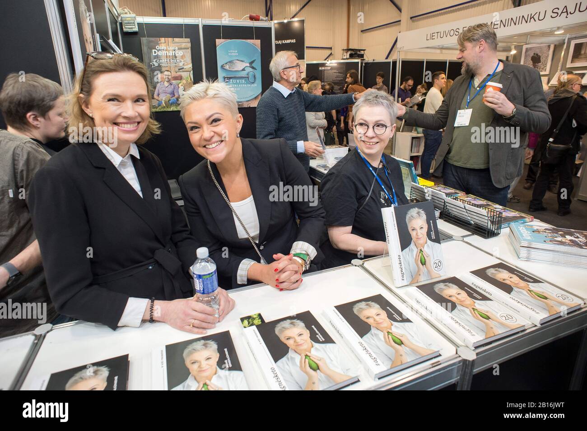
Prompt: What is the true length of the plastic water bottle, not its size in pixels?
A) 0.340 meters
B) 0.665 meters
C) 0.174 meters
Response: C

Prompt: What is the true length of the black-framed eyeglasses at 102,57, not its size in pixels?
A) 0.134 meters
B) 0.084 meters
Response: A

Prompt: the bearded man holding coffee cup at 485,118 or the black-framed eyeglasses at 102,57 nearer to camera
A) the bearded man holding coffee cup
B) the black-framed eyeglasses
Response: B

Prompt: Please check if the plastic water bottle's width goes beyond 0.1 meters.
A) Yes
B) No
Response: B

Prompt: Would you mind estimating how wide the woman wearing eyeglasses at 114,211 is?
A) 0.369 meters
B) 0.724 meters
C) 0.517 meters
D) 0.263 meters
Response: A

